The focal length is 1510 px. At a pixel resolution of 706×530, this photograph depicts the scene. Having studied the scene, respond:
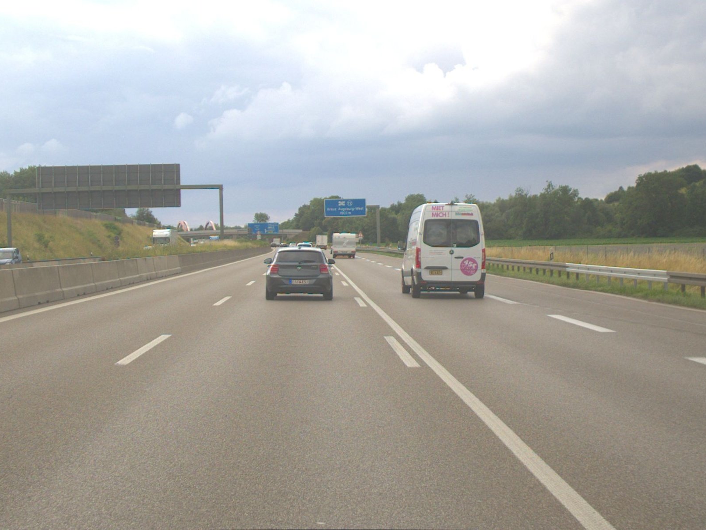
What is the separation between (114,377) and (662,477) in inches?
338

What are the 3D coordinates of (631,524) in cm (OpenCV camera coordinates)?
(157, 146, 857)

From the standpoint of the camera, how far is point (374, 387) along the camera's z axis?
16.7m

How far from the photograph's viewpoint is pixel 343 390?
1616 cm

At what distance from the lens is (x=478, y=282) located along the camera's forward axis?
40374mm

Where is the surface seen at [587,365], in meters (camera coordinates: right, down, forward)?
(3.13, 1.33, 20.28)

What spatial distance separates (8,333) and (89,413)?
1246 centimetres

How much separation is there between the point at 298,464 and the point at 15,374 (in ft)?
26.4

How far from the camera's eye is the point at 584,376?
18.5m

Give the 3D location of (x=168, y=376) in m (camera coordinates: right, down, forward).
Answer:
(-2.14, 1.29, 17.57)

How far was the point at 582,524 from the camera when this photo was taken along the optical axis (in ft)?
28.1

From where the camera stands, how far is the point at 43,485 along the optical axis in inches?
387

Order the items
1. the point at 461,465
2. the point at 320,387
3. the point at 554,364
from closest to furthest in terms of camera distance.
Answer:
the point at 461,465, the point at 320,387, the point at 554,364

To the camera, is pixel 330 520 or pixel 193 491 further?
pixel 193 491

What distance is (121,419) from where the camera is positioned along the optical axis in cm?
1328

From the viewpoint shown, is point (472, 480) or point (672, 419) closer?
point (472, 480)

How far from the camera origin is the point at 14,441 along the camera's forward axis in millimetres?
11833

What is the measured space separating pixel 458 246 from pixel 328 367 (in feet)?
70.0

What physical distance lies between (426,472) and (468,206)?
30.2 meters

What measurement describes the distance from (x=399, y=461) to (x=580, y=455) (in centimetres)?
144

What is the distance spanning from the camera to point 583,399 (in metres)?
15.7

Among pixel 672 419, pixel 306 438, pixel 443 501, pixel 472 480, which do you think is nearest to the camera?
pixel 443 501

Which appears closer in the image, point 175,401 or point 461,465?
point 461,465
